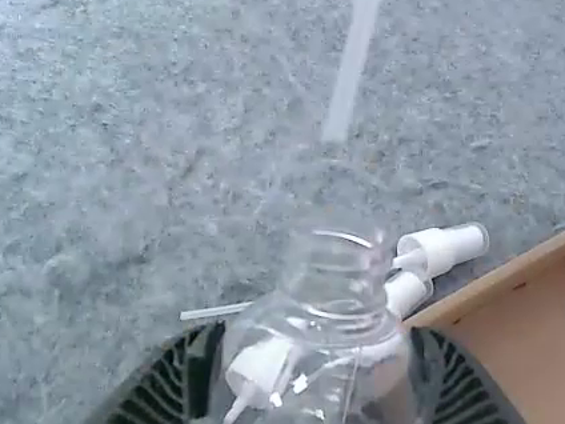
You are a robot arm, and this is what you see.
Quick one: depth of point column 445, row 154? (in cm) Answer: 37.2 centimeters
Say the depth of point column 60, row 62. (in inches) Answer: 12.6 inches
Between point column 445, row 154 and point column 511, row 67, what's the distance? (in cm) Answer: 11.7 centimeters
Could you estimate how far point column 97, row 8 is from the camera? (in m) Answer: 0.343 meters
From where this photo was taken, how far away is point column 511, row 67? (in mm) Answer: 437 millimeters
